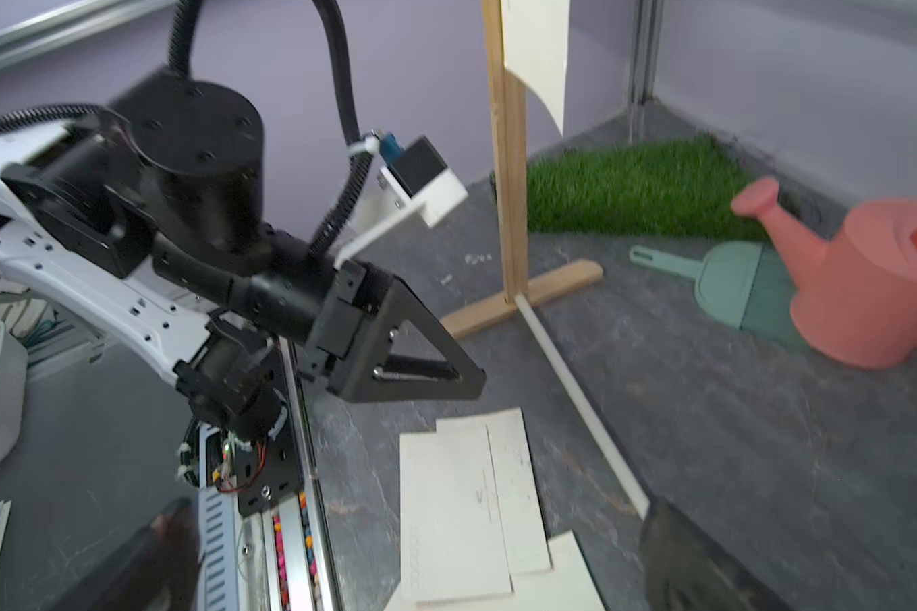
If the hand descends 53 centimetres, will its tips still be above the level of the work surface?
no
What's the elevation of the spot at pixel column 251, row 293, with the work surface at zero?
~29.0 centimetres
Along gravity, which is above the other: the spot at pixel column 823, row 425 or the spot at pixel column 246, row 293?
the spot at pixel column 246, row 293
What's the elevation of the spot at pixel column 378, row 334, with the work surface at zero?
~27.2 centimetres
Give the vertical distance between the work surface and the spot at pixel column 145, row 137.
~38.3 centimetres
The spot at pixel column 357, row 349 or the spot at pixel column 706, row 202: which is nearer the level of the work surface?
the spot at pixel column 706, row 202
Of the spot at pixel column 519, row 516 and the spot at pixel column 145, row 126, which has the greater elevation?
the spot at pixel column 145, row 126
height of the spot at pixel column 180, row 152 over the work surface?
~37.5 centimetres
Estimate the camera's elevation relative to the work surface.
~45.4 centimetres
